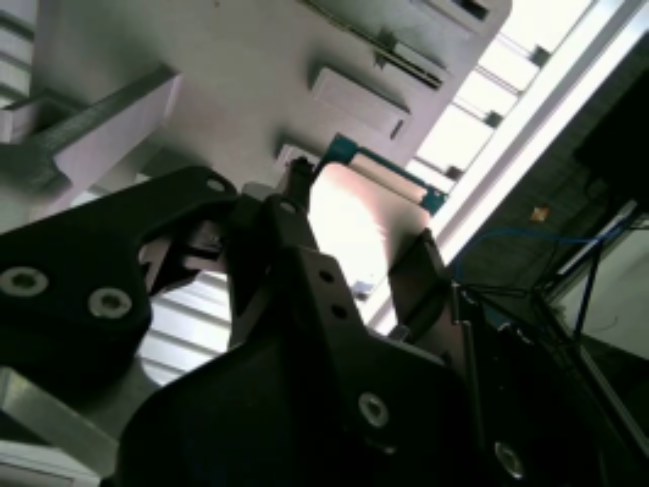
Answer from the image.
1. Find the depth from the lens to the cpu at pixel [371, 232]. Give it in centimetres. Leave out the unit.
14.9
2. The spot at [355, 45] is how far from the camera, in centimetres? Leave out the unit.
21.3
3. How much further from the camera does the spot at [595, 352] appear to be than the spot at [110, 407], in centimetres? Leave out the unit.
140.3
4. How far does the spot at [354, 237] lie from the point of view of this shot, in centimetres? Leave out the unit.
15.0
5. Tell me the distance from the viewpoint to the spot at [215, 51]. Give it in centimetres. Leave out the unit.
21.5
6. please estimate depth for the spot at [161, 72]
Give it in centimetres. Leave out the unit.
21.5
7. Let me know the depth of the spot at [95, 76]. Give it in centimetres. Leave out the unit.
22.2
